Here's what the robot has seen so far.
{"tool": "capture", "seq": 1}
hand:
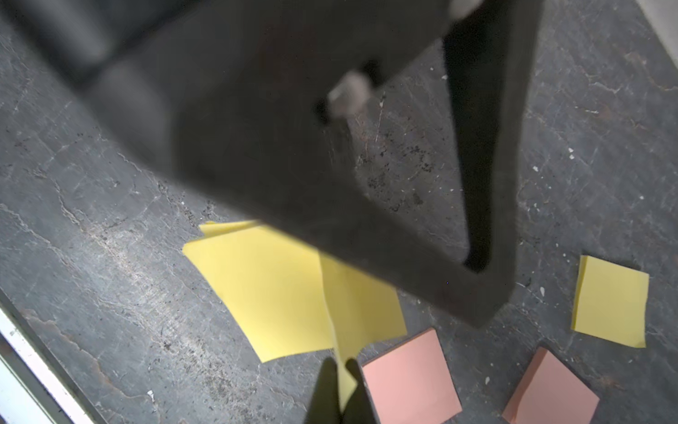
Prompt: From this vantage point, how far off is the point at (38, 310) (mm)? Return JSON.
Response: {"result_mm": 239}

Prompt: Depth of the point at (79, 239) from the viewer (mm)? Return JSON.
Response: {"result_mm": 245}

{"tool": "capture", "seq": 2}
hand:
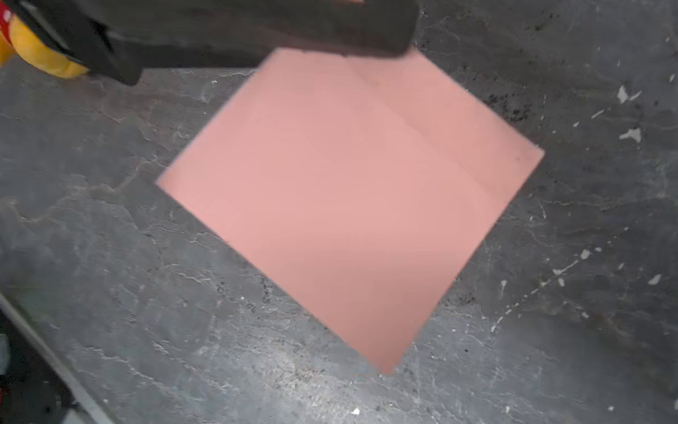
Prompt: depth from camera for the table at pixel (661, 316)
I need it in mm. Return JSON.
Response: {"result_mm": 191}

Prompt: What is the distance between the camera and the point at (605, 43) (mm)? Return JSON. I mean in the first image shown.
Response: {"result_mm": 362}

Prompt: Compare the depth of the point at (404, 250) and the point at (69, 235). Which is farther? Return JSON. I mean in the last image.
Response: {"result": "point at (69, 235)"}

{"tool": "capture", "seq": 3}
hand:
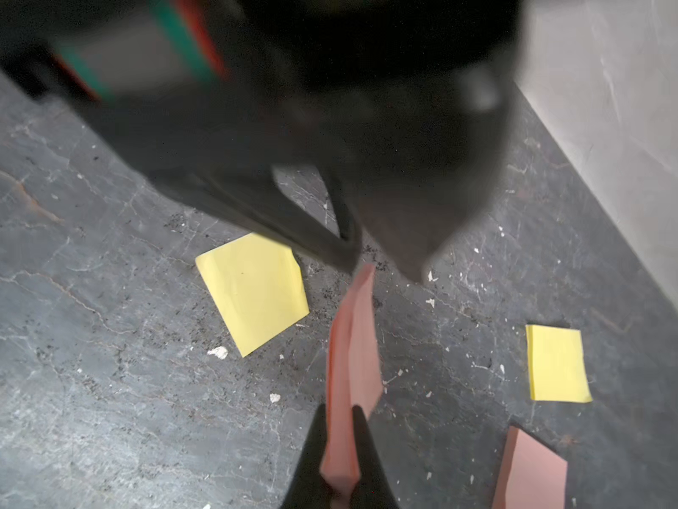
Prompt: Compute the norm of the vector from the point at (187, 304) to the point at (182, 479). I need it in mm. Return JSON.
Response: {"result_mm": 103}

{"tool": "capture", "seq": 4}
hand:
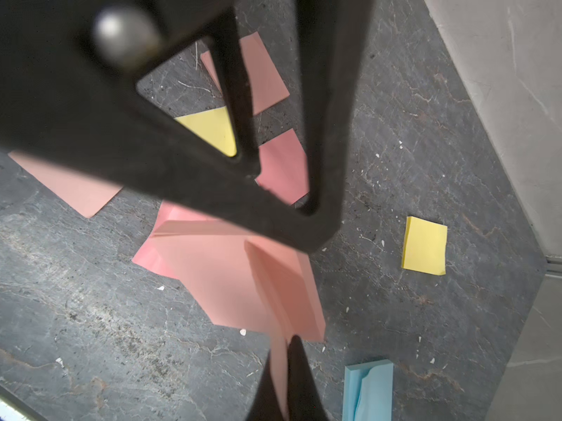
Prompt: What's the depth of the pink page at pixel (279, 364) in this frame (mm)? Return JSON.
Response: {"result_mm": 76}

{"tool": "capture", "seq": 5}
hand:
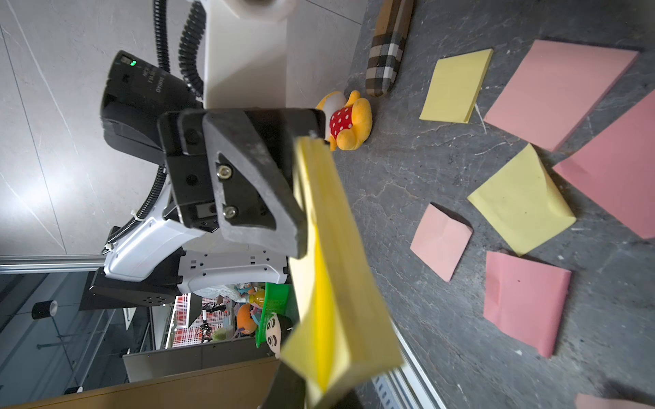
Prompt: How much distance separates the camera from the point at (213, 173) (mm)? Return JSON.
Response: {"result_mm": 116}

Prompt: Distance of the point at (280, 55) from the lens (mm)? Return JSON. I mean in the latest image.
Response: {"result_mm": 118}

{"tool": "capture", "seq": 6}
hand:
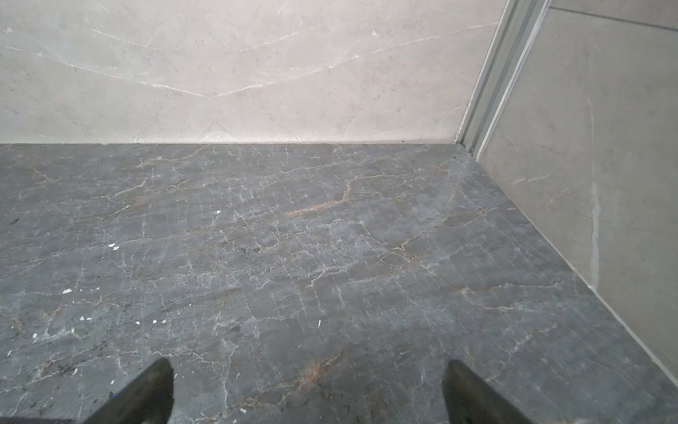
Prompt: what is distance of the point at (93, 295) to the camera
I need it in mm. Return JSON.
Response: {"result_mm": 224}

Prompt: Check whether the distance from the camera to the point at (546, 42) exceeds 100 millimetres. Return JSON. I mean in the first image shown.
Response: {"result": true}

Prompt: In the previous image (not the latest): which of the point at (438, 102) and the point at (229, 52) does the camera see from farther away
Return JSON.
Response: {"result": "point at (438, 102)"}

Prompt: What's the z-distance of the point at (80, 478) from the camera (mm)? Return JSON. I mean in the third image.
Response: {"result_mm": 166}

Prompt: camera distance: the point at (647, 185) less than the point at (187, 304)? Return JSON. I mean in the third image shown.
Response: {"result": false}

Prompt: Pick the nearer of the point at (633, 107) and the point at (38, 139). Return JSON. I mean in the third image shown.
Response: {"result": "point at (38, 139)"}

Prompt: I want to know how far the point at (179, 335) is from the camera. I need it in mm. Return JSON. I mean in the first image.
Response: {"result_mm": 257}

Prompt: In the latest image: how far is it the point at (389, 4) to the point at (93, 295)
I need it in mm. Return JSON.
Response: {"result_mm": 472}

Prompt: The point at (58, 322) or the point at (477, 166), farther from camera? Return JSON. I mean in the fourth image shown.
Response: {"result": "point at (477, 166)"}

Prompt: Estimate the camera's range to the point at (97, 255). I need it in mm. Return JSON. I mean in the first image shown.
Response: {"result_mm": 247}

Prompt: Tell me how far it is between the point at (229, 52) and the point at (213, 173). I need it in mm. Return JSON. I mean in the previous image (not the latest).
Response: {"result_mm": 55}

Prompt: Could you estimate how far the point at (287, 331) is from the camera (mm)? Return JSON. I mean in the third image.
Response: {"result_mm": 225}

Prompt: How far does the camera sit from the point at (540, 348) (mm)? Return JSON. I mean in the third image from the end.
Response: {"result_mm": 483}

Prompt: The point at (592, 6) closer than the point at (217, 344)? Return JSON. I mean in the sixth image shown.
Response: {"result": false}

